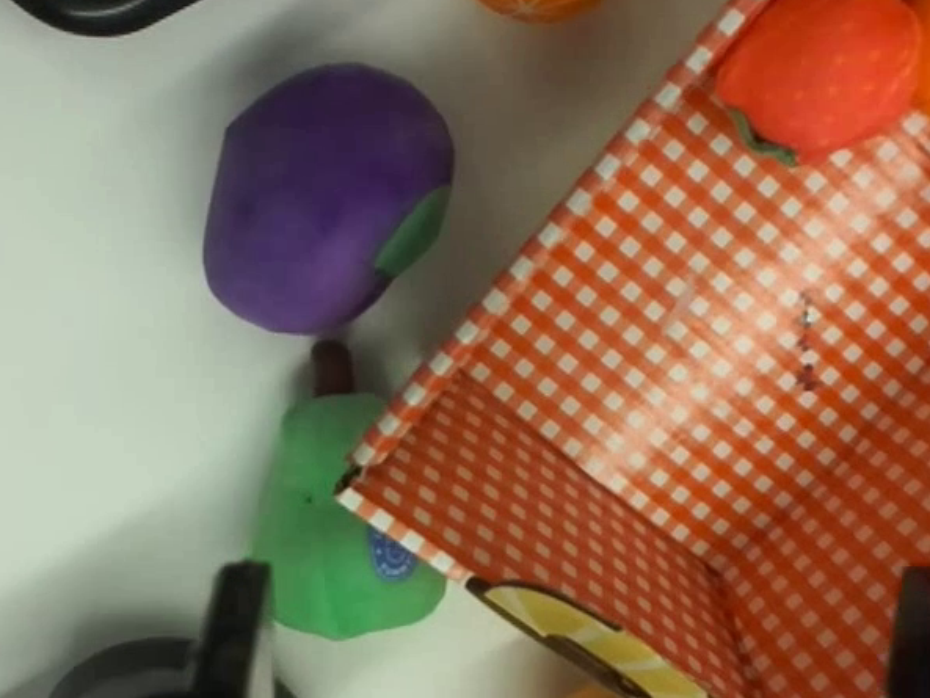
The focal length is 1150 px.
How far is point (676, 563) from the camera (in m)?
0.403
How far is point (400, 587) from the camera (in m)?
0.367
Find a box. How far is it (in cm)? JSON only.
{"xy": [770, 396], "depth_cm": 39.7}
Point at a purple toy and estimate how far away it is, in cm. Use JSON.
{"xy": [339, 149], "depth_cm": 31.9}
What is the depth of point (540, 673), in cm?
45.3
